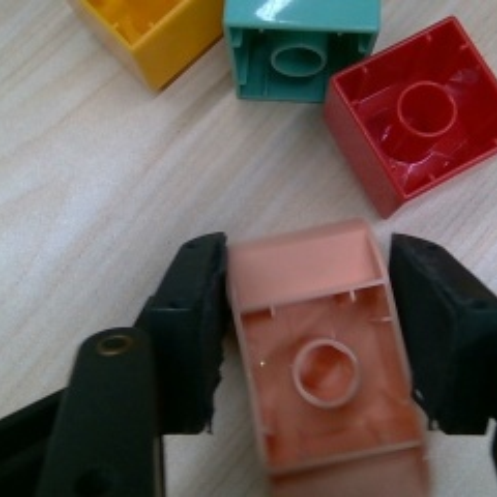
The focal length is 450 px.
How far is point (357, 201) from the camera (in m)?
0.116
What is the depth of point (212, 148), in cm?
12.0
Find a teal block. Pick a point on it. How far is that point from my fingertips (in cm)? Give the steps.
Where the fingertips would meet: pixel (309, 278), depth ~ 11.4 cm
Teal block: pixel (295, 38), depth ~ 9.7 cm
Forward = object depth - fingertip depth = 9.7 - 11.4 = -1.7 cm
Right of the fingertips ~ -0.4 cm
Down from the fingertips ~ -5.3 cm
Total distance = sqrt(forward**2 + right**2 + down**2) = sqrt((-1.7)**2 + (-0.4)**2 + (-5.3)**2) = 5.6 cm
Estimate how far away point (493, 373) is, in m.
0.073
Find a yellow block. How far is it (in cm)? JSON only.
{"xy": [156, 34], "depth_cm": 10.1}
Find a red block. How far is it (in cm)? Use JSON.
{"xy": [421, 114], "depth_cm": 10.2}
